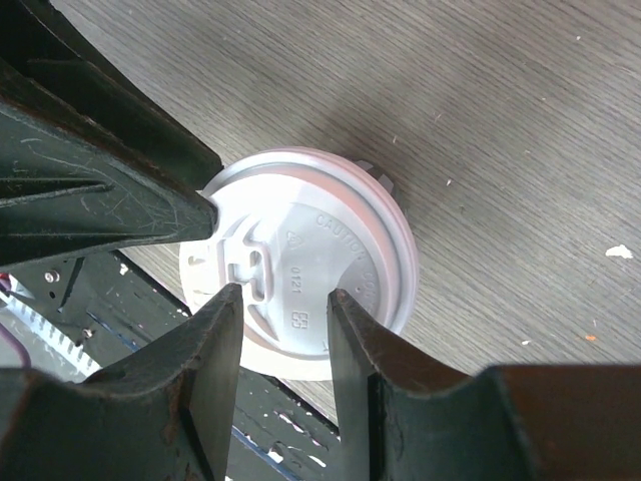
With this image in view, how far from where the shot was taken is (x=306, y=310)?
153 millimetres

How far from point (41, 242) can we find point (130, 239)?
1.13 inches

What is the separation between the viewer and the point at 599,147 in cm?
19.9

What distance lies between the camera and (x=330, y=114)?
0.757ft

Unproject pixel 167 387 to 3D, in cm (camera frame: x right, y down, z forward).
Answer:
(-2.3, 2.2, 6.3)

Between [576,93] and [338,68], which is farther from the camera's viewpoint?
[338,68]

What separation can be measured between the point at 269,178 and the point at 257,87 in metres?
0.12

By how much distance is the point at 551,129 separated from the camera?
0.663 ft

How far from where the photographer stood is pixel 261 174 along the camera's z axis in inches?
5.50

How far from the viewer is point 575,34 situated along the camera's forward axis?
0.19 meters

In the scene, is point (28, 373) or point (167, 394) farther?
point (167, 394)

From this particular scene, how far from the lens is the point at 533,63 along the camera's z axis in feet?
0.65

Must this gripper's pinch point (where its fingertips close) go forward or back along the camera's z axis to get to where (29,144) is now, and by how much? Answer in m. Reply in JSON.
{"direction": "back", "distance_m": 0.032}

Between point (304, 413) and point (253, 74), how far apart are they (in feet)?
0.73

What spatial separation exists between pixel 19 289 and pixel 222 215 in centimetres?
30.4

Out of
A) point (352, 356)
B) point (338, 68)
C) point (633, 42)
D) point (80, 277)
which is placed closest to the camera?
point (352, 356)

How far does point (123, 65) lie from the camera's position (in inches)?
10.25

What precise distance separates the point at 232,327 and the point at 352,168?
2.45 inches

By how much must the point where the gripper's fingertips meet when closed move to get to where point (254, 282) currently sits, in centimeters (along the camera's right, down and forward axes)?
(-1.1, -0.5, 0.6)

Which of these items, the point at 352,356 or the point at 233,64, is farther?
the point at 233,64

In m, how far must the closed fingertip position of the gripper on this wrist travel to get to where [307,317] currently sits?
0.01

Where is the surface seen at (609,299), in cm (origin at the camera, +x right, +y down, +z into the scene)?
(13.9, 2.8, 21.6)

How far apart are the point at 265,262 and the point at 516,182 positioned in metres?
0.13

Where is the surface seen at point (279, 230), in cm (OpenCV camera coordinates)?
(-1.4, -0.3, 14.5)

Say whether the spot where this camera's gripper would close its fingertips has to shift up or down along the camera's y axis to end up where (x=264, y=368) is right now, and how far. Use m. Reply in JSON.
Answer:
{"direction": "down", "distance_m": 0.029}

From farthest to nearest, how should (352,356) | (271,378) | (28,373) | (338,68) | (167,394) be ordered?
1. (271,378)
2. (338,68)
3. (352,356)
4. (167,394)
5. (28,373)

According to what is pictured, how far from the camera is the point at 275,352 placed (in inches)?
6.26
